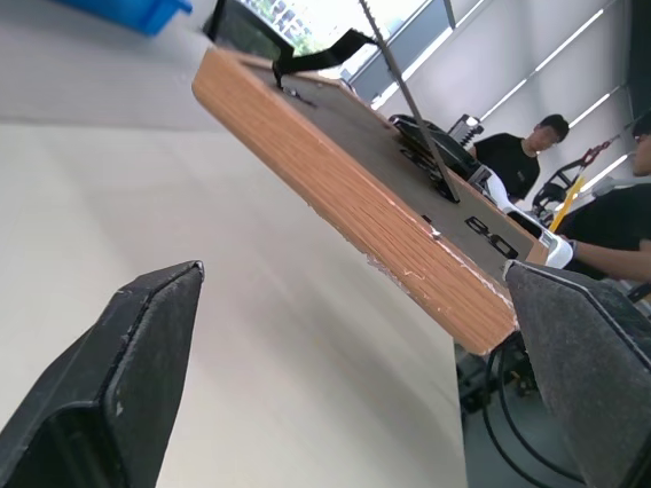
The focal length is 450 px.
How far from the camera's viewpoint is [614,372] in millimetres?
68

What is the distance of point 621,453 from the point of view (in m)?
0.066

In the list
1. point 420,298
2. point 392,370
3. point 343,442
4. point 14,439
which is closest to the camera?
point 14,439

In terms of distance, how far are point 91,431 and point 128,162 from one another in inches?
12.12

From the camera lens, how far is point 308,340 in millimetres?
333

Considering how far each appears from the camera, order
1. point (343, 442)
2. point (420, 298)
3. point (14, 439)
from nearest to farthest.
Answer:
point (14, 439), point (420, 298), point (343, 442)

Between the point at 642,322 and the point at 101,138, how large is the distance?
34.7 centimetres

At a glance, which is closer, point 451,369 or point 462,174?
point 462,174

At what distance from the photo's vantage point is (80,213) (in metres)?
0.258

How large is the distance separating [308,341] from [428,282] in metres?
0.170

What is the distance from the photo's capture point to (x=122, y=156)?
1.084 feet

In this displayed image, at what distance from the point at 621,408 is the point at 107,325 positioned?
7.9 cm

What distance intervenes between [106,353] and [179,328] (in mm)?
24

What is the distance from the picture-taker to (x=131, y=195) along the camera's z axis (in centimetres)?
30.5

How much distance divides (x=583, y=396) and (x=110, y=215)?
26.9cm

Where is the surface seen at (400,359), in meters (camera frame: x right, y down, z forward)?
(0.070, 0.108, 0.422)

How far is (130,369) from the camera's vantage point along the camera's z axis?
64mm

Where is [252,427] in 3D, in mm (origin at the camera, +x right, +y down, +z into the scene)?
(-39, 98, 237)

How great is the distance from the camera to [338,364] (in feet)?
1.116

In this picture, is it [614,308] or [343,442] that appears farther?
[343,442]

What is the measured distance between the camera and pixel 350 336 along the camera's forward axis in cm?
38.2

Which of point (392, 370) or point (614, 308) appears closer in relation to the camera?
point (614, 308)

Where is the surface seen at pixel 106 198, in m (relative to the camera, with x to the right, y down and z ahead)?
(-0.138, -0.029, 0.282)
